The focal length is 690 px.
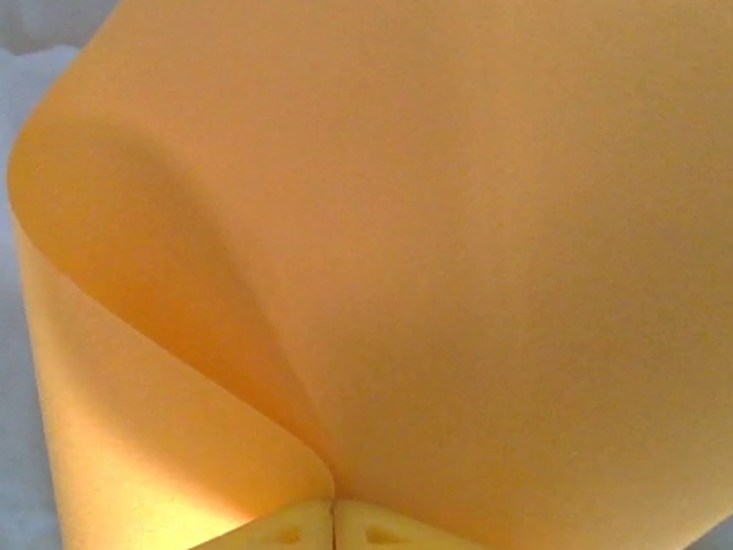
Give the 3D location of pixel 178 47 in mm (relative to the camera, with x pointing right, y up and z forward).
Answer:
(-26, 31, 92)

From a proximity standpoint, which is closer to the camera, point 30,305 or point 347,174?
point 347,174

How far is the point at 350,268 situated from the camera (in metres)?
0.086

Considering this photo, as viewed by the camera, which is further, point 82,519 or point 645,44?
point 82,519

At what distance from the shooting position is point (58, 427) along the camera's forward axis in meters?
0.107

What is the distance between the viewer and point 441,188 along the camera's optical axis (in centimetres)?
8.1

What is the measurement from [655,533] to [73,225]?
88 millimetres

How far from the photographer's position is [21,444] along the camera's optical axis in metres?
0.114

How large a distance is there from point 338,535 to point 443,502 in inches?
0.59

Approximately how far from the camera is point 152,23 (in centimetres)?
9.4

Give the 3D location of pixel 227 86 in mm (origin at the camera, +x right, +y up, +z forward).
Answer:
(-18, 25, 90)

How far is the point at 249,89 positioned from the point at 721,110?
0.055 metres

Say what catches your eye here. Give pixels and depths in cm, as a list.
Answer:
- paper (465, 183): 8.0 cm

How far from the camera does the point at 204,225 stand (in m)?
0.093

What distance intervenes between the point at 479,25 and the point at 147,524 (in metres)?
0.084

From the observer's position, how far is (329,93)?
8.4 centimetres

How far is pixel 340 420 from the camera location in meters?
0.090
